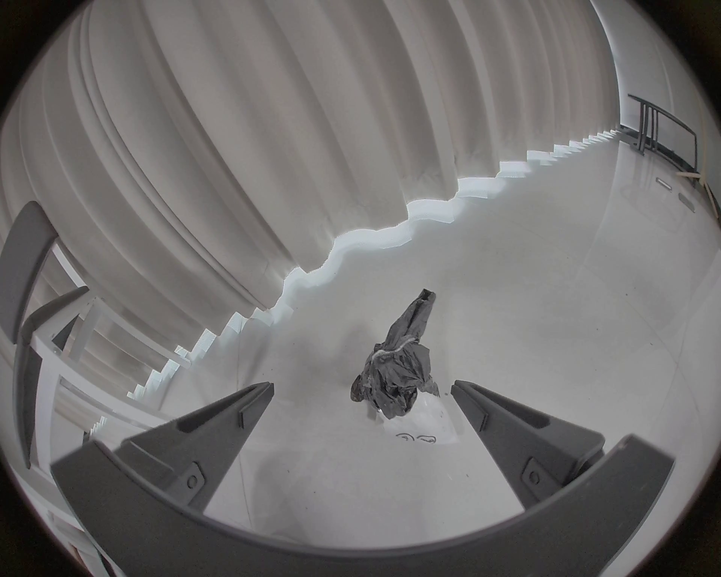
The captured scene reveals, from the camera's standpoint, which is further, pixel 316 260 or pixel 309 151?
pixel 316 260

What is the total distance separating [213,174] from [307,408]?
0.510m

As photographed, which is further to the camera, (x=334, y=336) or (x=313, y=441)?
(x=334, y=336)

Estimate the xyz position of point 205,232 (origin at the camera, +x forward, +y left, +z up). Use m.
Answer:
(0.322, 0.312, 0.118)

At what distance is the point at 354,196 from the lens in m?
0.455

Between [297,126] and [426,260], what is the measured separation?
406 mm

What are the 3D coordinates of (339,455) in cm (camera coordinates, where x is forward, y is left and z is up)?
(24.6, 3.2, -25.5)

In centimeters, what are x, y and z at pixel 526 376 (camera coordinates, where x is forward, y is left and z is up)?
(21.2, -24.1, -12.3)

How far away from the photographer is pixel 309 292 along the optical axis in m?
0.520

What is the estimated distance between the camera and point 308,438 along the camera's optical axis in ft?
0.911

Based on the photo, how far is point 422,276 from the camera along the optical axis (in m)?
0.405

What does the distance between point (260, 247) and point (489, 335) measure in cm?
52.3

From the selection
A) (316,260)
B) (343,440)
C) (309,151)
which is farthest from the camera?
(316,260)

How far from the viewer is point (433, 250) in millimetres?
439

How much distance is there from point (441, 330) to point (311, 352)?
26.1 centimetres

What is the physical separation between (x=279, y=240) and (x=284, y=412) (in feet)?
1.331

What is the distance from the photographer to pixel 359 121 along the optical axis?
0.297 meters

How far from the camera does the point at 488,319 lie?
291mm

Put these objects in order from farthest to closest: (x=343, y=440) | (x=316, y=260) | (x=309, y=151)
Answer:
(x=316, y=260), (x=309, y=151), (x=343, y=440)

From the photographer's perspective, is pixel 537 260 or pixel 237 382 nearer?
pixel 537 260

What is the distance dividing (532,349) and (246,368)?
1.962 ft

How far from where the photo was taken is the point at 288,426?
0.303 m

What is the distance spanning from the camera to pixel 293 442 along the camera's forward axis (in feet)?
0.919
